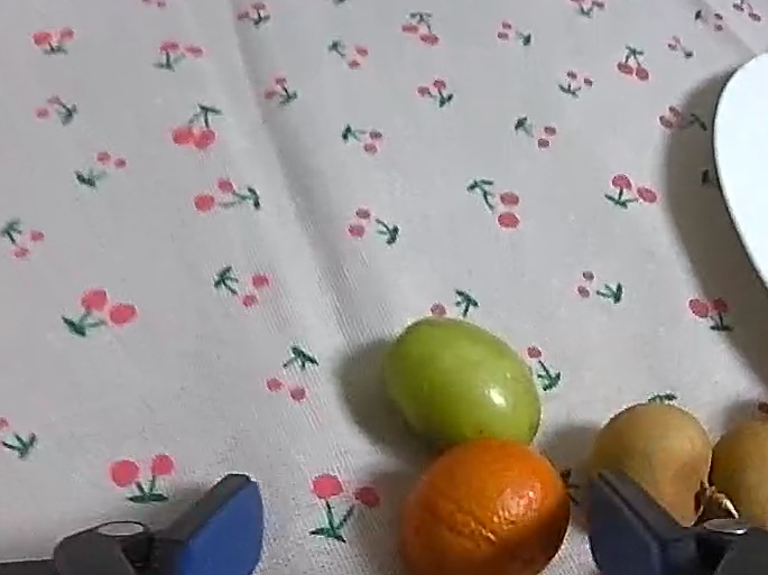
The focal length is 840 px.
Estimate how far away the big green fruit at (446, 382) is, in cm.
17.9
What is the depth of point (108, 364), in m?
0.185
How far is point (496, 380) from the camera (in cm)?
17.4
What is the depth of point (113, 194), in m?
0.215
